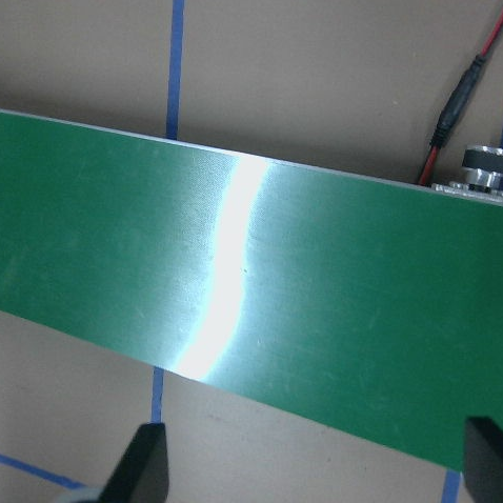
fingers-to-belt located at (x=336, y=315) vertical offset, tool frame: up 1.0 centimeters
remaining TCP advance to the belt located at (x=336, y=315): 12.4 centimeters
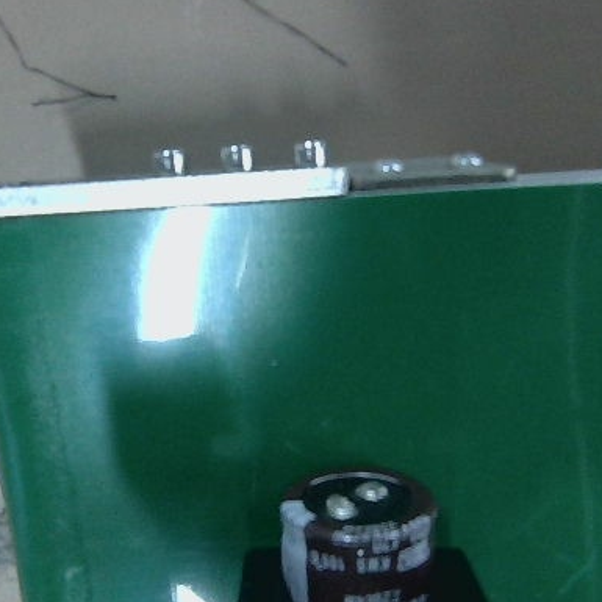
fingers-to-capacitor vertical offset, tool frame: up 1.6 centimeters
